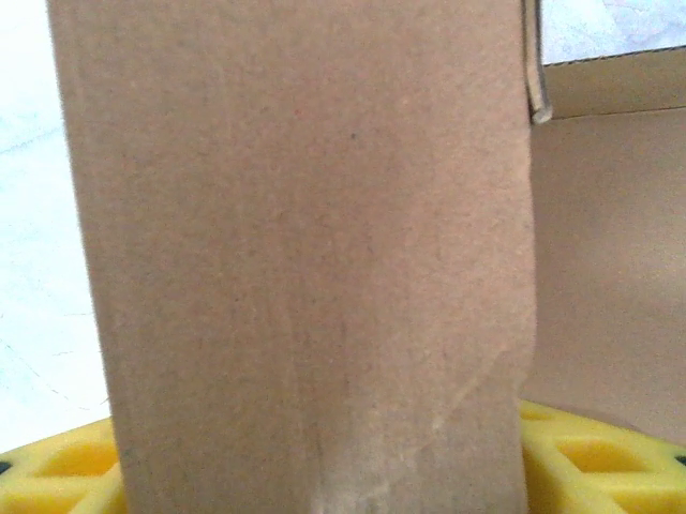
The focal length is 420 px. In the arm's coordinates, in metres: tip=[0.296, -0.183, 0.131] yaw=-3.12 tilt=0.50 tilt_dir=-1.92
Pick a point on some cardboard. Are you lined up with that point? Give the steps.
Cardboard: at (301, 171)
Where the gripper would land: (340, 417)
Error right in the image ≈ -0.013 m
Error up in the image ≈ 0.045 m
Image right, in the arm's axes = (cos(yaw), sin(yaw)) = (cos(-3.12), sin(-3.12)) = (-1.000, -0.022)
Image up, in the arm's axes = (-sin(yaw), cos(yaw)) = (0.022, -1.000)
Move = error right × image right + error up × image up = -0.013 × (-1.000, -0.022) + 0.045 × (0.022, -1.000) = (0.014, -0.045) m
Goal = tip + move = (0.296, -0.183) + (0.014, -0.045) = (0.310, -0.228) m
Distance to move = √(0.014² + (-0.045)²) = 0.047 m
Lined up (within 0.02 m)? 0.047 ≥ 0.02, so no
